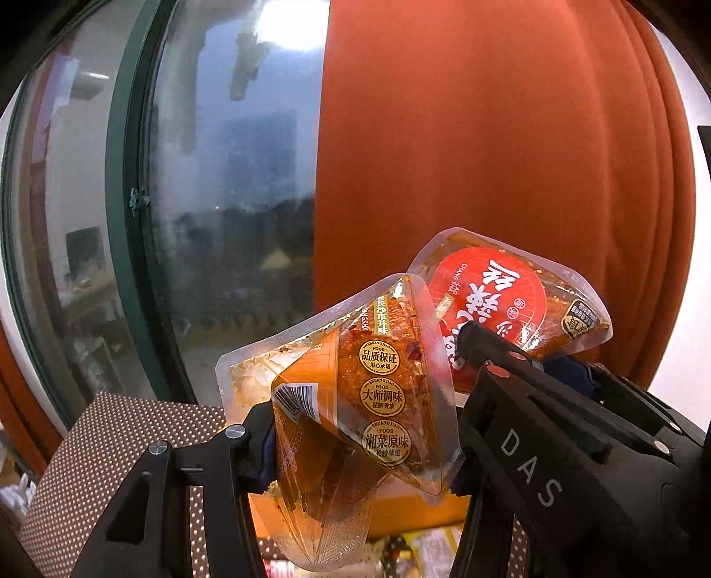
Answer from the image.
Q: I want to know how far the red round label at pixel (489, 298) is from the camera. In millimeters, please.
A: approximately 140 mm
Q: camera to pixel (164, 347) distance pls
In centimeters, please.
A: approximately 52.3 cm
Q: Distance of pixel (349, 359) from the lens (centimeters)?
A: approximately 10.1 cm
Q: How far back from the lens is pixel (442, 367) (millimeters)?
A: approximately 107 mm
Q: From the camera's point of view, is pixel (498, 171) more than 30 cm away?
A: yep
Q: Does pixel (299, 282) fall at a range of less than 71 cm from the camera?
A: yep
